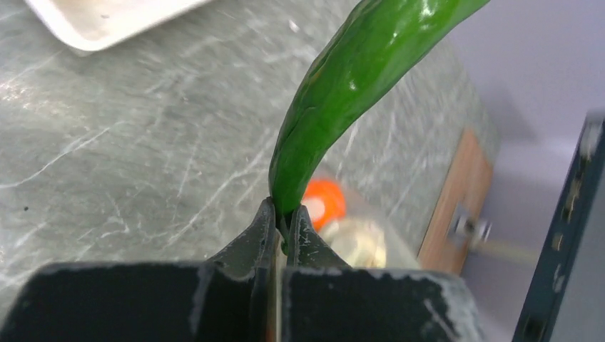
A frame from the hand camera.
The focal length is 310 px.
Prompt: Out of the surface at <474, 160> and the surface at <174, 63>, which is closer in? Tell me briefly.
Response: Closer: the surface at <174, 63>

Prompt: does the surface at <522, 48> sit closer to the lens than the surface at <555, 189> does
Response: Yep.

Prompt: If you stretched a string from the surface at <555, 189> straight to the surface at <471, 90>, how long would it be? Answer in a sentence.
Response: That's roughly 13.4 in.

Prompt: Give the depth of the surface at <471, 90> relative to the camera. Tell me briefly.
Response: Close to 30.2 in.

Prompt: What's the depth of the surface at <425, 215> in this frame? Tell me briefly.
Response: About 26.9 in from the camera.

Prompt: Checking: how far is the surface at <456, 263> from my camera right now? Tell me briefly.
Response: 31.0 in from the camera.

